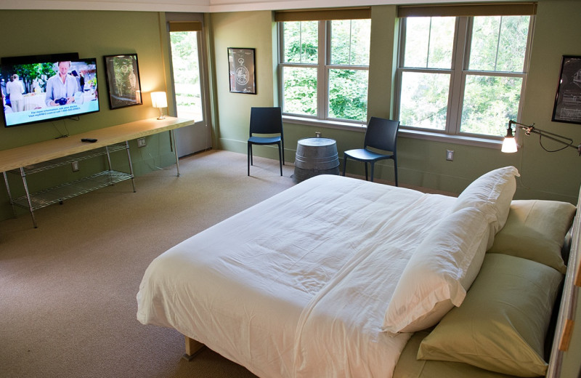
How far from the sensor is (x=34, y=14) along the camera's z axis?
15.4ft

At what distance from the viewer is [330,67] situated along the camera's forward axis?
597 cm

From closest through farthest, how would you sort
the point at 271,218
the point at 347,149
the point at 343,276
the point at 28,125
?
1. the point at 343,276
2. the point at 271,218
3. the point at 28,125
4. the point at 347,149

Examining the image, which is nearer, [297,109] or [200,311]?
[200,311]

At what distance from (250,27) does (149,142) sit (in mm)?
2080

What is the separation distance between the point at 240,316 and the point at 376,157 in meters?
3.29

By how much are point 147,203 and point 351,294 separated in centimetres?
348

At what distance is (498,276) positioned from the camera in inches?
83.5

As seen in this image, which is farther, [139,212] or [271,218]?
[139,212]

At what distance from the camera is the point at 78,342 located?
2980 millimetres

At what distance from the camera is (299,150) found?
5551 millimetres

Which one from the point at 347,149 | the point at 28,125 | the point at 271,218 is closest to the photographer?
the point at 271,218

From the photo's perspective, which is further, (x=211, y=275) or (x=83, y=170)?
(x=83, y=170)

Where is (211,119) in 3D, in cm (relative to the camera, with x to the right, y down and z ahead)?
(-122, -107, 713)

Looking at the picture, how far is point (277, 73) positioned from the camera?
21.1 ft

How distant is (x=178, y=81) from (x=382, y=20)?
9.65 ft

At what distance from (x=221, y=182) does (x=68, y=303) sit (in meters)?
2.74

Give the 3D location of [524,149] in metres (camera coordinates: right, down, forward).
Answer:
(2.44, -0.41, 4.82)

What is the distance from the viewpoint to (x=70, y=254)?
409 cm

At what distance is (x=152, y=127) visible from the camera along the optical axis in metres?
5.57

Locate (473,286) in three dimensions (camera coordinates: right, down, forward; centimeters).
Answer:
(83, 44, 208)

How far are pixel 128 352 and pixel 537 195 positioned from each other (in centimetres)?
424

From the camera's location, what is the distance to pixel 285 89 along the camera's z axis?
6516 millimetres
